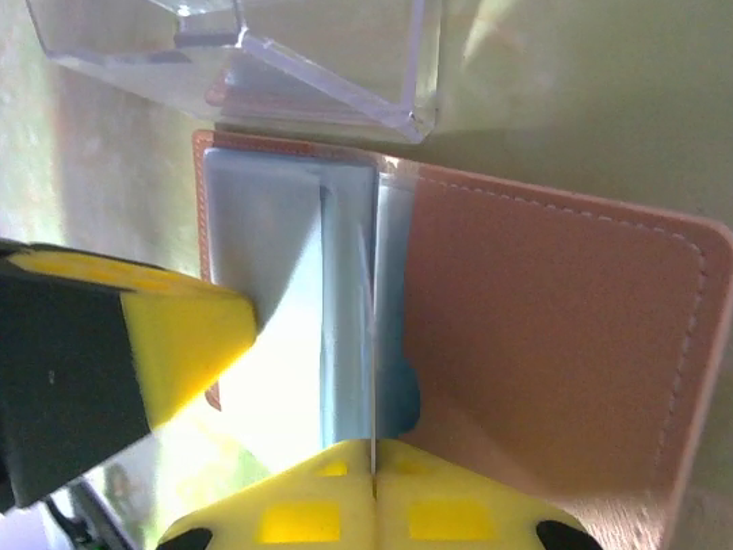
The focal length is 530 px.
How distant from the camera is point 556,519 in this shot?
0.064 m

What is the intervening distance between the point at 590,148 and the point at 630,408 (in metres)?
0.046

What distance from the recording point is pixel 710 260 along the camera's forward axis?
81 millimetres

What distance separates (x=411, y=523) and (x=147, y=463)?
29.1cm

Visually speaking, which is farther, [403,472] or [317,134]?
[317,134]

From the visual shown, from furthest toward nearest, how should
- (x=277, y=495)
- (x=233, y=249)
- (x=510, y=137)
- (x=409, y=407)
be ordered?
(x=233, y=249), (x=409, y=407), (x=510, y=137), (x=277, y=495)

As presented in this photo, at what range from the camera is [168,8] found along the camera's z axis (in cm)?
17.8

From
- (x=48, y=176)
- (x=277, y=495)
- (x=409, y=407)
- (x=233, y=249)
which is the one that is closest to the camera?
(x=277, y=495)

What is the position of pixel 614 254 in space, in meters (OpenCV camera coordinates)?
(0.042, -0.004, 0.089)

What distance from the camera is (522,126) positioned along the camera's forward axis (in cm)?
9.8

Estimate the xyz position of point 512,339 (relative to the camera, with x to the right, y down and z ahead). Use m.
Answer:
(0.029, 0.013, 0.104)

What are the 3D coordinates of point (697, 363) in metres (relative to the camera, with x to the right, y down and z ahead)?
(0.053, 0.014, 0.085)

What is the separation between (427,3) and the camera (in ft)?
0.348

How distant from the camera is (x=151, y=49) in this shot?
194 millimetres

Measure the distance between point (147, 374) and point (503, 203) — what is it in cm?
9.1

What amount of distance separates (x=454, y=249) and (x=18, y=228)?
43.7cm

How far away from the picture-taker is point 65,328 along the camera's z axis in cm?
12.0

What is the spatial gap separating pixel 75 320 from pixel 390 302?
73 millimetres

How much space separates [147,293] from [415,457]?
0.080 meters

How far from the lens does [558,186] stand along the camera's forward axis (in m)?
0.096

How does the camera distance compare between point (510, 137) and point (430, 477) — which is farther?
point (510, 137)

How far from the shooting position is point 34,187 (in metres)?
0.358
